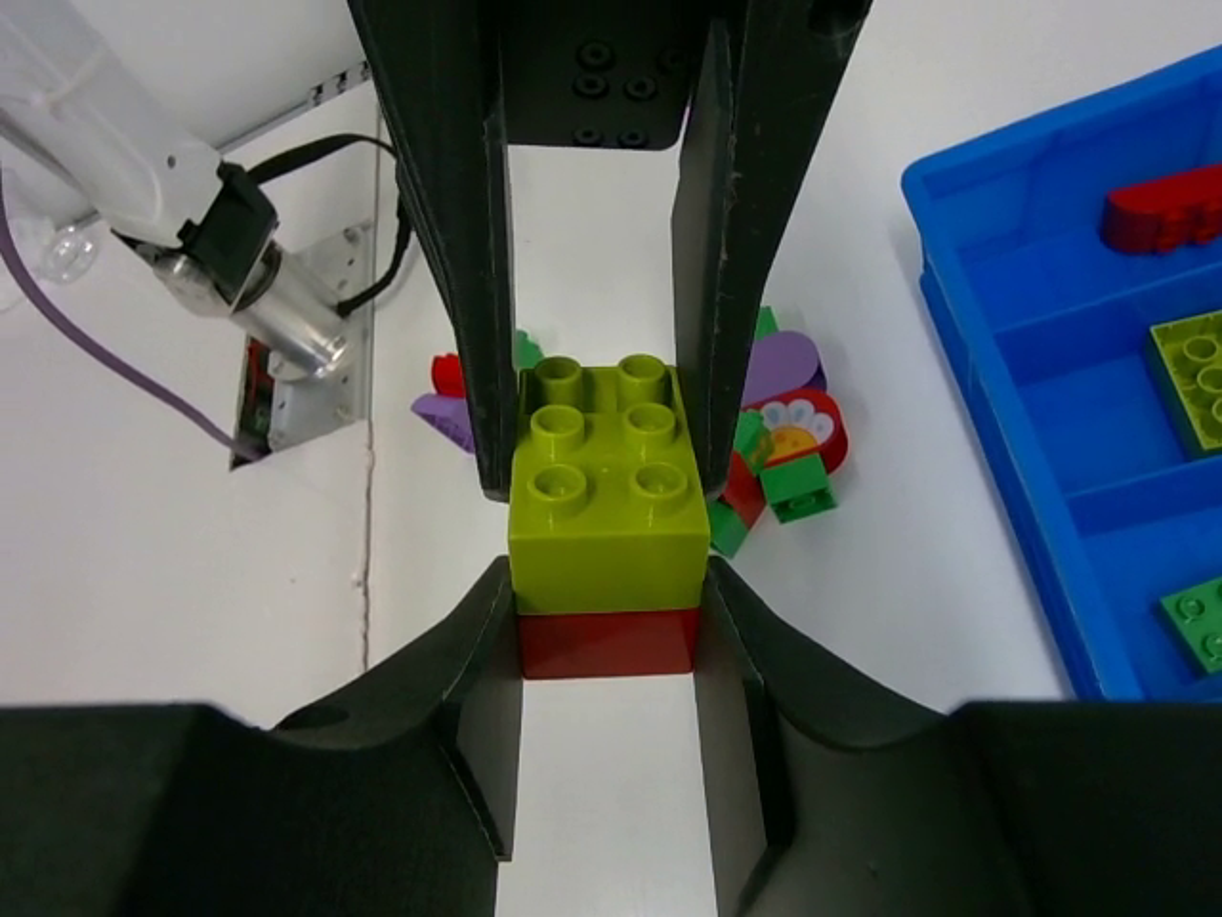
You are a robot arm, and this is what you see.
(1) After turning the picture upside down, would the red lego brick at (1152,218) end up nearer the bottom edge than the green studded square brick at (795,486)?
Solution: yes
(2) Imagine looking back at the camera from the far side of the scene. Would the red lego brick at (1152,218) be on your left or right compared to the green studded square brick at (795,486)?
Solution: left
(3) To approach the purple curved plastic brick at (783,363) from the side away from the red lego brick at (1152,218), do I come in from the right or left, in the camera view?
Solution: left
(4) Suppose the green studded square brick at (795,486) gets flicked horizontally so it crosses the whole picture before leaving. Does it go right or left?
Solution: left
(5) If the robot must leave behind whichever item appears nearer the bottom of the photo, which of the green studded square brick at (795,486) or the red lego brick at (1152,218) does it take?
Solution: the red lego brick
